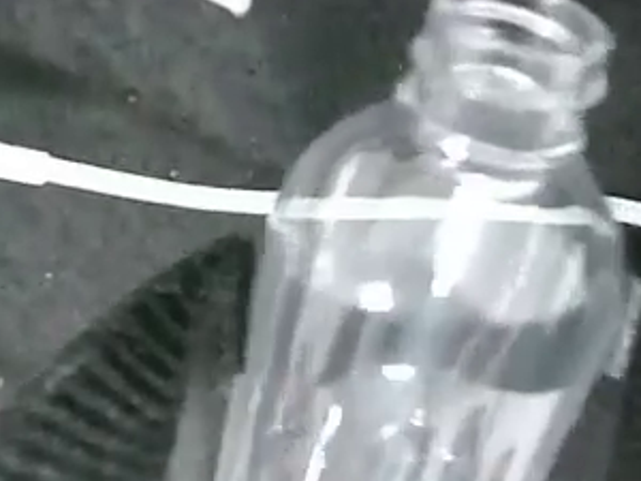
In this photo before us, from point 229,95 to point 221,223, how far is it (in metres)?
0.020

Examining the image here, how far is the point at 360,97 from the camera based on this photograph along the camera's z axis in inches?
4.81

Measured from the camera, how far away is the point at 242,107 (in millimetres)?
126

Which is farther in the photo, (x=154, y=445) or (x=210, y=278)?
(x=210, y=278)

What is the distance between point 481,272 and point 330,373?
24 mm

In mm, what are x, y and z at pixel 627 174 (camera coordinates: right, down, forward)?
(40, -9, 126)

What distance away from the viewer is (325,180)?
12.0 cm

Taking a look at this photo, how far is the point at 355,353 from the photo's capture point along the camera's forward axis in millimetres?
124

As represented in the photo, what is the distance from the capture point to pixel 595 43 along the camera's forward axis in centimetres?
11.3

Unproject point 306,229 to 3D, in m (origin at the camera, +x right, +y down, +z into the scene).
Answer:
(-0.002, -0.001, 0.120)

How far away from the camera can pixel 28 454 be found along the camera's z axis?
0.096 meters

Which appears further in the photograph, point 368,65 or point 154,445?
point 368,65

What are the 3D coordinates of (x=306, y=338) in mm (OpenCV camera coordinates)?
(-2, 12, 124)

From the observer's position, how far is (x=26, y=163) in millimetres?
128

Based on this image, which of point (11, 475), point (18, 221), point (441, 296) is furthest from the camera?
point (18, 221)

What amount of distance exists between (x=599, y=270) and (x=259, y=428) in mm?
48

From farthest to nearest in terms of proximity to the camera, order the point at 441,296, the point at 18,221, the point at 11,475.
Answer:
the point at 18,221 → the point at 441,296 → the point at 11,475

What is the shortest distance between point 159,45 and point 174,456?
5.2 cm

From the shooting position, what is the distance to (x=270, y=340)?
0.126 meters

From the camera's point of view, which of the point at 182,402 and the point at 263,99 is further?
the point at 263,99

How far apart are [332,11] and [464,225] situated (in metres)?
0.031

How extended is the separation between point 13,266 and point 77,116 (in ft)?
0.093

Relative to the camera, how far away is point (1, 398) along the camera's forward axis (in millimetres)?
161
